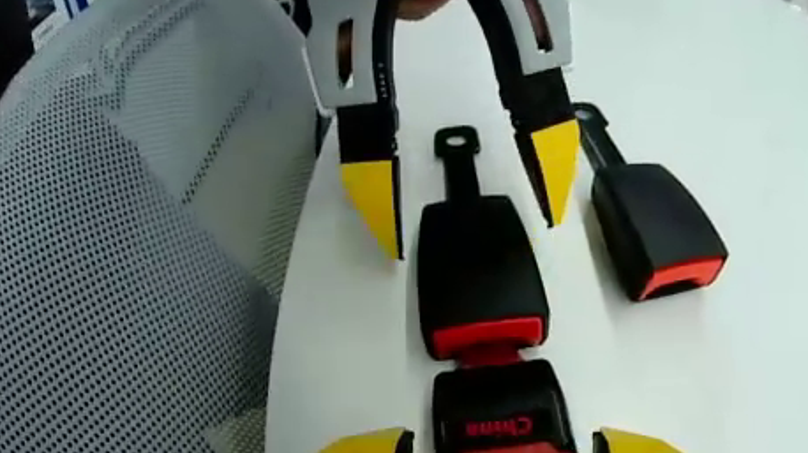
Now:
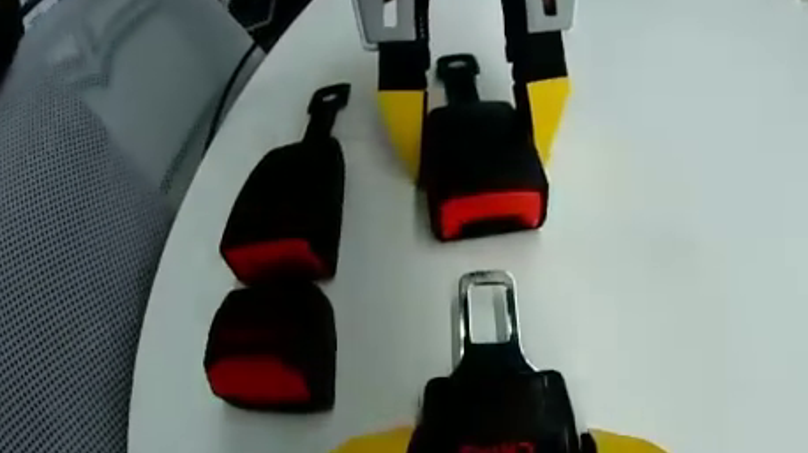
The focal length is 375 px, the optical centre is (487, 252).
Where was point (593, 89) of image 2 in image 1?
[695, 139]
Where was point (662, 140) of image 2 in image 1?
[757, 188]
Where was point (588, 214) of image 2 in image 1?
hidden
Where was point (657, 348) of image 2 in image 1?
[783, 370]
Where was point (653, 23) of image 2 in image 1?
[716, 64]
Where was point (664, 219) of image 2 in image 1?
[773, 262]
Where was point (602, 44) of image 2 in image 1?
[686, 90]
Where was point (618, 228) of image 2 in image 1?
[745, 273]
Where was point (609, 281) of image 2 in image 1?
[747, 319]
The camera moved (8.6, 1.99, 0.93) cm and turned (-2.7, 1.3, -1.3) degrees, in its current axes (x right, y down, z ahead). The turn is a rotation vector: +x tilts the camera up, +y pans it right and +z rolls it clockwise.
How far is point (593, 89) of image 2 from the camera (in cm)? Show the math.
In image 1: (695, 139)
Lens distortion: too large to triangulate
Depth ≈ 24.7 cm
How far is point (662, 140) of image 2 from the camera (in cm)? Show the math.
In image 1: (757, 188)
Lens distortion: too large to triangulate
Depth ≈ 22.1 cm
